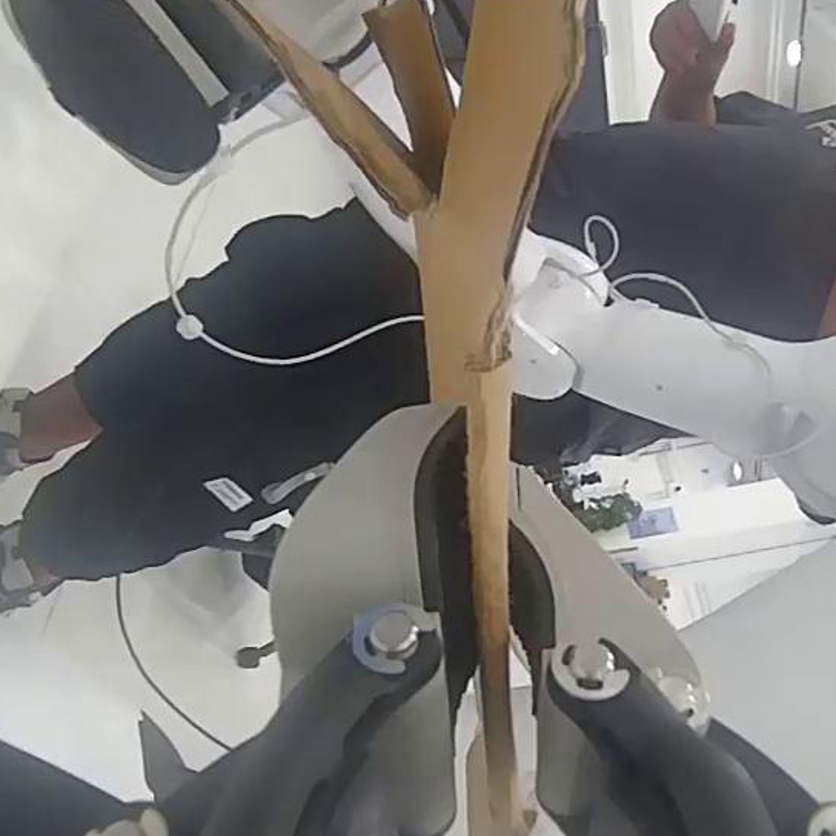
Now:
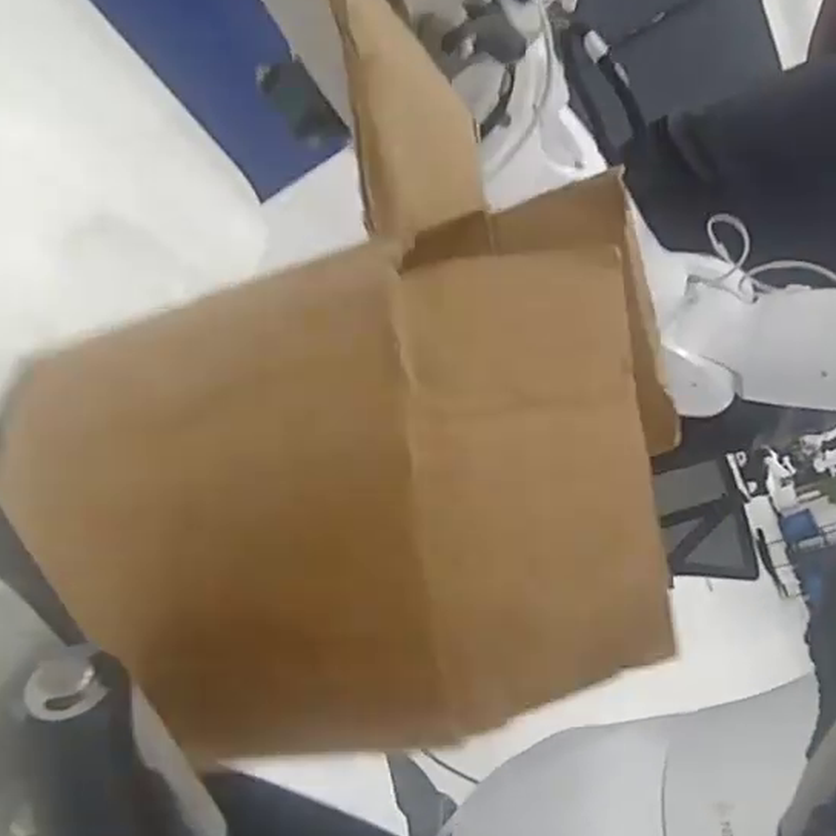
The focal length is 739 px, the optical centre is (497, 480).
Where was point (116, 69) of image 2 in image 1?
out of view
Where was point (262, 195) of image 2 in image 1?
hidden
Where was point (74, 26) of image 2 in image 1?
out of view
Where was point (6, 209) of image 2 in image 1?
out of view
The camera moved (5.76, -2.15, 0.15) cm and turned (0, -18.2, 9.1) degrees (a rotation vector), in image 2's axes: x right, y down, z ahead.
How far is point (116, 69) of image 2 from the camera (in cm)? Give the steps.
Same point in image 1: out of view, so can't triangulate
Depth by eye ≈ 50.3 cm
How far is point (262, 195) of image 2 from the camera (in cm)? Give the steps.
Same point in image 1: hidden, so can't triangulate
Depth by eye ≈ 62.2 cm
